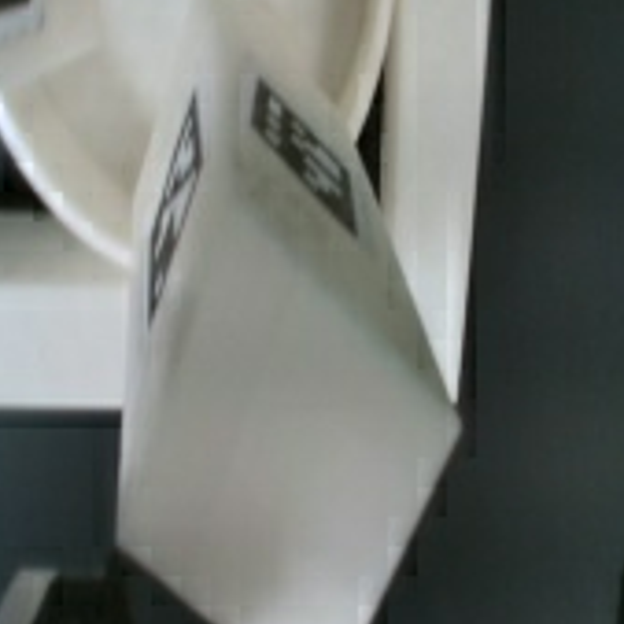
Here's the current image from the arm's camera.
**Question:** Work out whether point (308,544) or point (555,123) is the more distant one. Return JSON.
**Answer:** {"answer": "point (555,123)"}

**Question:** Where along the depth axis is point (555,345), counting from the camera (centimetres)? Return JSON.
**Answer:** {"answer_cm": 18.9}

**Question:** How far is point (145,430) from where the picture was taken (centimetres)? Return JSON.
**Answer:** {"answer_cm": 8.1}

